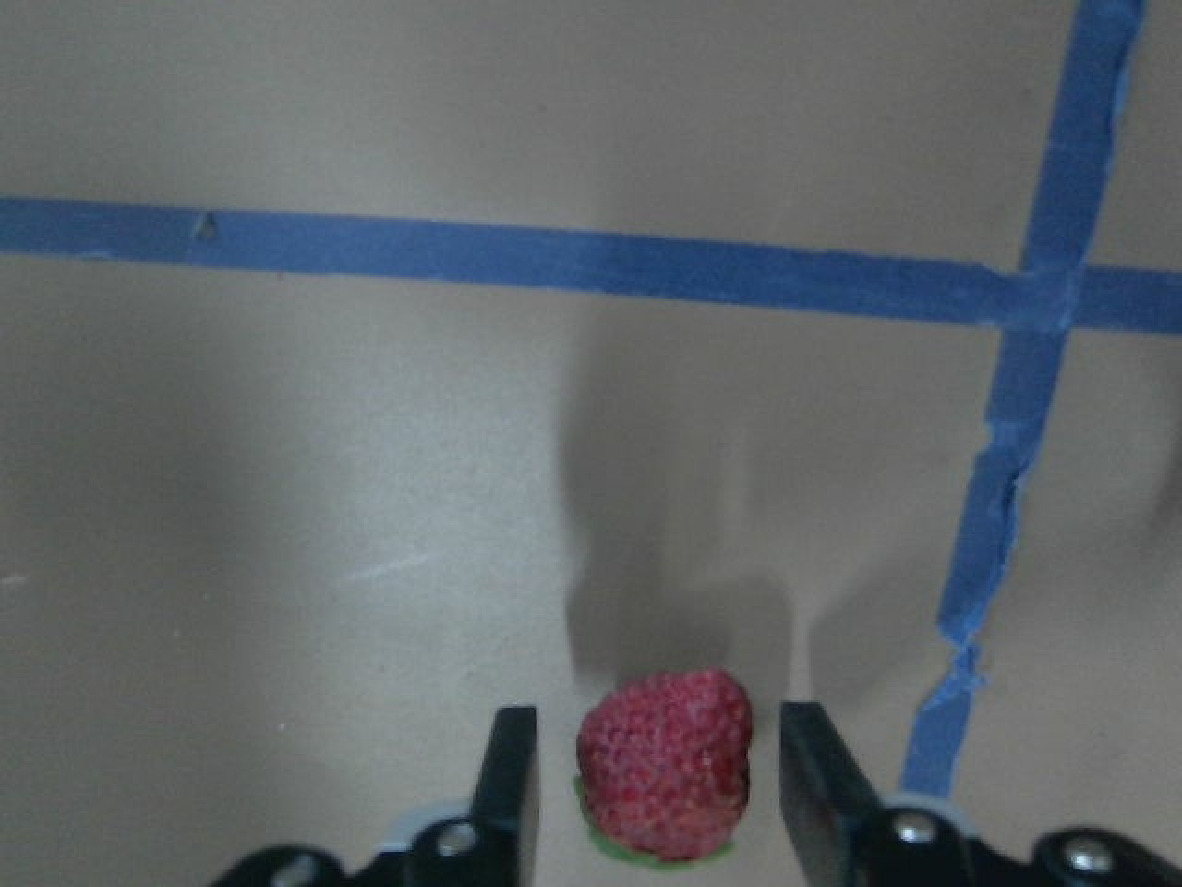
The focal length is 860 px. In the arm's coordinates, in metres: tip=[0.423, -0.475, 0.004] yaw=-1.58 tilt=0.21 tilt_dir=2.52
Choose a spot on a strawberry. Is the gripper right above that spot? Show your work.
Strawberry: at (662, 743)
Going straight down, the gripper lands at: (658, 755)
Gap right in the picture ≈ 0.001 m
Gap up in the picture ≈ 0.011 m
Picture right, in the arm's axes = (cos(yaw), sin(yaw)) = (cos(-1.58), sin(-1.58)) = (-0.009, -1.000)
Picture up, in the arm's axes = (-sin(yaw), cos(yaw)) = (1.000, -0.009)
Move = gap right × picture right + gap up × picture up = 0.001 × (-0.009, -1.000) + 0.011 × (1.000, -0.009) = (0.011, -0.001) m
Target = tip + move = (0.423, -0.475) + (0.011, -0.001) = (0.434, -0.476) m
Distance to move = √(0.011² + (-0.001)²) = 0.011 m
Lined up (within 0.02 m)? 0.011 < 0.02, so yes
